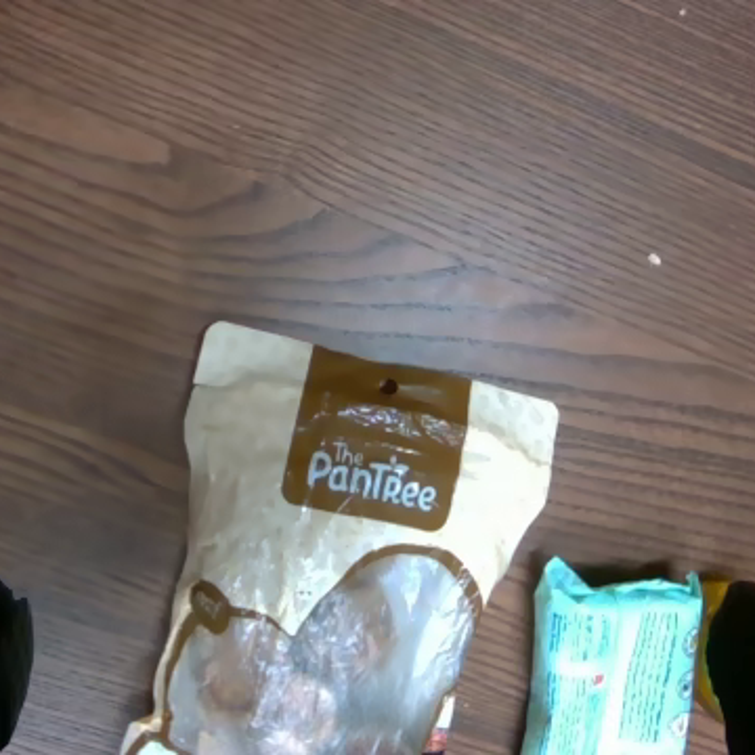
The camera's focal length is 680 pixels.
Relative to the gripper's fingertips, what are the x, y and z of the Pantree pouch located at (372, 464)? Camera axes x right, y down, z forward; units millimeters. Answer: 10, 0, 175
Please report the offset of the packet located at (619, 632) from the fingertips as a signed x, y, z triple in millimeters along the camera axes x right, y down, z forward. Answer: 116, 74, 194
